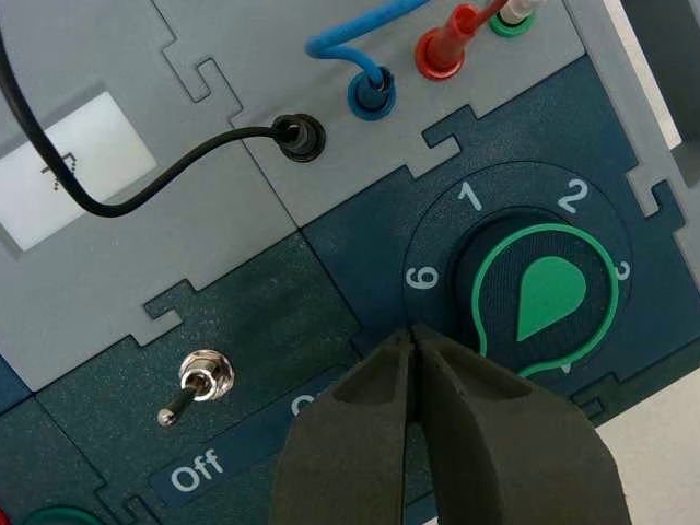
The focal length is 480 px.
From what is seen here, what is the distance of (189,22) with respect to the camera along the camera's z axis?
13.3 centimetres

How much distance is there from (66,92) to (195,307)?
70 millimetres

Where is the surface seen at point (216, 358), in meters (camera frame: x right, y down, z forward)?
(-0.041, 0.030, 0.149)

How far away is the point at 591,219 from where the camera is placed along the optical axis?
0.14m

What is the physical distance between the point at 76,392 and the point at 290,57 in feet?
0.40

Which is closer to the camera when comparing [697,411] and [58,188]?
[58,188]

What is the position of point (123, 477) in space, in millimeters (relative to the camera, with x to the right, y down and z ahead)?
(-74, 70, 158)

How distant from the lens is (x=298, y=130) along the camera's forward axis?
0.11 meters

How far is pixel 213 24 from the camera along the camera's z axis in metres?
0.13

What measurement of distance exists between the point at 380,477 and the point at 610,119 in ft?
0.41

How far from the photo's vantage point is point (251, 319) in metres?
0.15

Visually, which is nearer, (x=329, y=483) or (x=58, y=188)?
(x=329, y=483)

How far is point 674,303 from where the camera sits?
147mm

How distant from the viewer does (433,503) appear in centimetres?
16.1

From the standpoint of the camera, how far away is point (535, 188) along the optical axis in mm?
140

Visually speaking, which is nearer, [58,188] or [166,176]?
[166,176]

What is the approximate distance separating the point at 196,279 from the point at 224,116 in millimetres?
49

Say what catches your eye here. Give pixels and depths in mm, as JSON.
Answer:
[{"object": "knob", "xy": [546, 293], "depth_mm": 124}]
